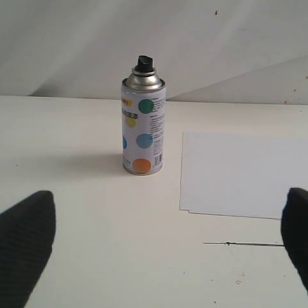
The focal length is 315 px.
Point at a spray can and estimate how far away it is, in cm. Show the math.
Pixel: (143, 122)
Opposite edges: (143, 55), (143, 175)
Size in pixels = 175 - 55 = 120 px
Real size ≈ 16.9 cm
Distance = focal length · real size / size in pixels = 315 · 16.9 / 120 = 44.4 cm
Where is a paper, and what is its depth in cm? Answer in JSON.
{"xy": [271, 173], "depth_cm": 47.9}
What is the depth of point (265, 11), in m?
0.604
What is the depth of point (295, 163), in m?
0.507
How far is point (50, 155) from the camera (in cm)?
49.6
